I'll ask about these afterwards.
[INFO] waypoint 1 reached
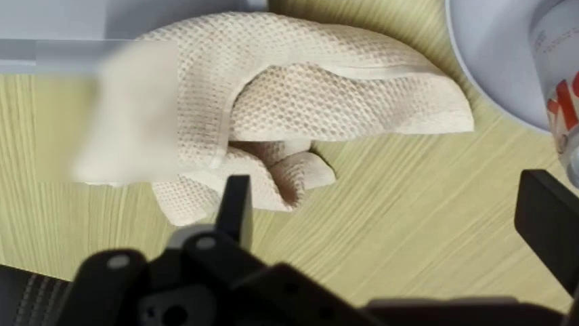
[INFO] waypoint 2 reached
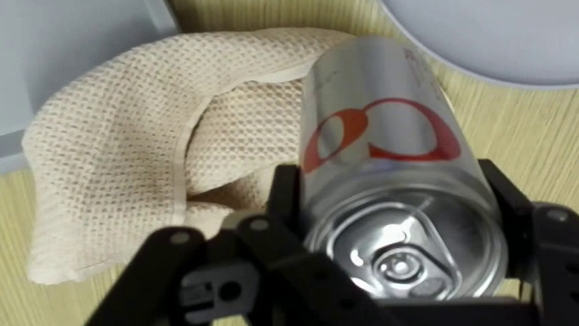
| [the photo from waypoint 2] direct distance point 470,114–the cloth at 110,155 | 22.5 cm |
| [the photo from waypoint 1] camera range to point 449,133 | 37.2 cm |
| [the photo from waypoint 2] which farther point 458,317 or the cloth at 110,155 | the cloth at 110,155 |
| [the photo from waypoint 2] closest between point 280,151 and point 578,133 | point 280,151 |
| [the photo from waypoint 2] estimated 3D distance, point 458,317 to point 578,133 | 29.5 cm |
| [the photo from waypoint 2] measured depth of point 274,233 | 11.7 cm |
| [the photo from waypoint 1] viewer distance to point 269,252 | 53.9 cm |
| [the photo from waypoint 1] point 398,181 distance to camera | 42.1 cm |
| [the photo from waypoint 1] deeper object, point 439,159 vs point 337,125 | point 439,159 |
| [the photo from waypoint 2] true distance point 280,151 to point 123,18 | 11.7 cm |
